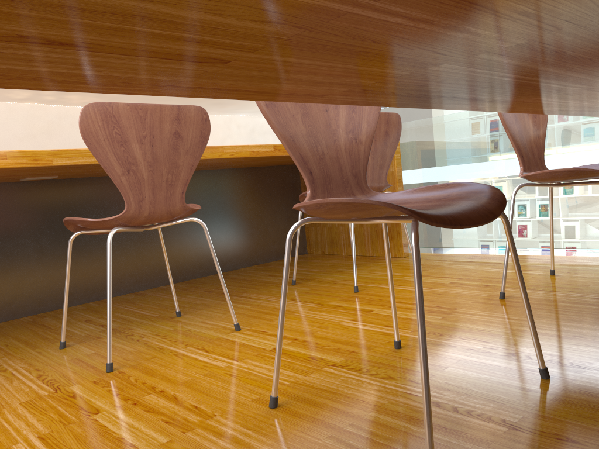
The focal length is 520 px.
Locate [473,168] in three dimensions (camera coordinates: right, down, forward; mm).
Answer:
(847, -275, 2524)

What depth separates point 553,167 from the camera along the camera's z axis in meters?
2.28

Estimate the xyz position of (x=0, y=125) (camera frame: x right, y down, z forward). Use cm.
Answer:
(-550, -182, 956)

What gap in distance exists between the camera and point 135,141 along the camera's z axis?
1394 mm

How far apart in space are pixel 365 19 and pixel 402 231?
7.68ft

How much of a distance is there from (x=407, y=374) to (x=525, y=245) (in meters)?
1.53

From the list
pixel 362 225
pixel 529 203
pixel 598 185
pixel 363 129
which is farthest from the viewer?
pixel 362 225

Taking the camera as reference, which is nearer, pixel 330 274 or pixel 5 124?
pixel 330 274

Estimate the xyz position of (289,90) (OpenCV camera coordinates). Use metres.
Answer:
(-0.01, -0.18, 0.69)

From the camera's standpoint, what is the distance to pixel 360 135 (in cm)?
117

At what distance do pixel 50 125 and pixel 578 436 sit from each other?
432 inches

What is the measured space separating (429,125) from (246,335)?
161 cm

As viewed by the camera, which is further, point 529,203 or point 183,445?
point 529,203

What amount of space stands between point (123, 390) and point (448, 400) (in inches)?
28.5

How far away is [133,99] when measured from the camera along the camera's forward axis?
1040 cm

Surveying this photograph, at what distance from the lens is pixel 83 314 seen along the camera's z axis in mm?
2072

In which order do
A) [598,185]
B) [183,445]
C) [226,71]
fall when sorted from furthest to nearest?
[598,185], [183,445], [226,71]

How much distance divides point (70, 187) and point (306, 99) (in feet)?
5.92

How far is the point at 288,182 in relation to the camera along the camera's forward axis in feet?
10.3

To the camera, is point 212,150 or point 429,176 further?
point 429,176

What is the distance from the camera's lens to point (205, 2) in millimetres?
343

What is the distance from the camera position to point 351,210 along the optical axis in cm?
86

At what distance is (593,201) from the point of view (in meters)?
2.19
